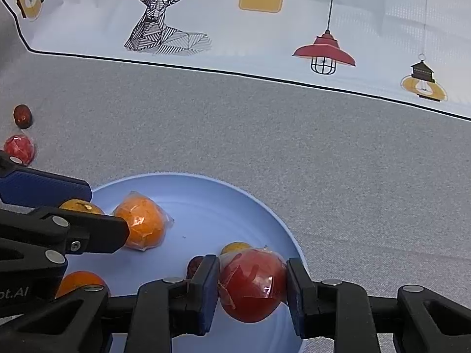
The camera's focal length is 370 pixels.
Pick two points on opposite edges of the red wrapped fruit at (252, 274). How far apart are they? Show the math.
Real size ≈ 2.9 cm
Opposite edges: (251, 323), (253, 247)
Size in the image = √((253 − 251)² + (323 − 247)²) = 76 px
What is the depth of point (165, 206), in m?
0.28
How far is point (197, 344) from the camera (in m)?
0.21
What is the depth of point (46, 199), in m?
0.16
